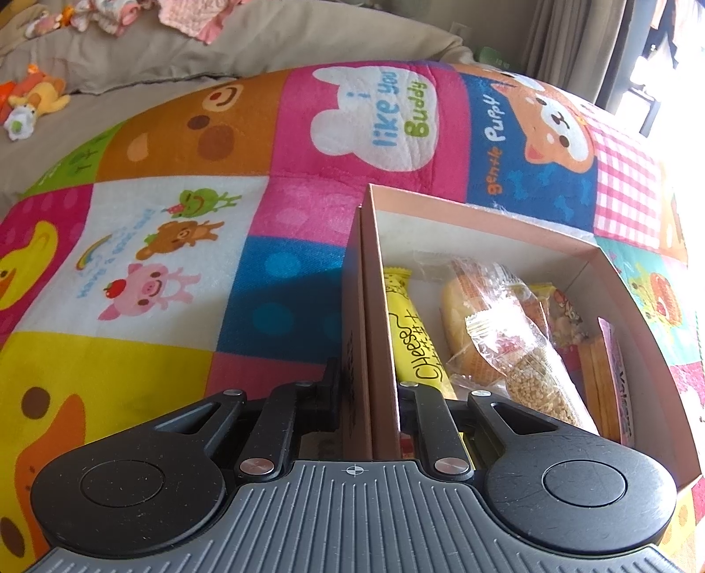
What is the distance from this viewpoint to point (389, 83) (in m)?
0.296

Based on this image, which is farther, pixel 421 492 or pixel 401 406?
pixel 401 406

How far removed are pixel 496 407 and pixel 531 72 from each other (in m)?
1.024

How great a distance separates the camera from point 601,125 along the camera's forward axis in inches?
13.41

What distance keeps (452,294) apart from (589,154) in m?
0.346

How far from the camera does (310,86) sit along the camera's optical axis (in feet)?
0.929

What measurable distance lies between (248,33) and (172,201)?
0.745 m

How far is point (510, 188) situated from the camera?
12.67 inches

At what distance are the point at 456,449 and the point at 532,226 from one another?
7.03 inches

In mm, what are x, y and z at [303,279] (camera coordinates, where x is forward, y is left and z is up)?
(206, 35, 7)

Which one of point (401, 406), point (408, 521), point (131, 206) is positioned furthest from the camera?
point (131, 206)

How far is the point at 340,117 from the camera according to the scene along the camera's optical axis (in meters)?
0.287

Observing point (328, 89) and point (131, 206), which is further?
point (328, 89)

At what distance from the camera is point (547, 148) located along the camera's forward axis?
1.043 feet

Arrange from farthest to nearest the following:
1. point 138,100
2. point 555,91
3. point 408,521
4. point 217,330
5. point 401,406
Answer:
1. point 138,100
2. point 555,91
3. point 217,330
4. point 401,406
5. point 408,521

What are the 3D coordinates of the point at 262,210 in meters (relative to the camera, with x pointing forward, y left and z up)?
(0.250, 0.076, 0.065)

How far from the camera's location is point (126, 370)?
0.458 ft

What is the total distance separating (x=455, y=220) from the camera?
0.185m

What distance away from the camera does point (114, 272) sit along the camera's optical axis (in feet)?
0.627

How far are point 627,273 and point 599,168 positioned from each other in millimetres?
145

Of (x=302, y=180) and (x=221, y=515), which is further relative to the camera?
(x=302, y=180)

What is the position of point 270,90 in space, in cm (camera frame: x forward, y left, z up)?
(27.8, 8.8, 20.1)

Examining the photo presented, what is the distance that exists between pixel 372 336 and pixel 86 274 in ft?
0.763
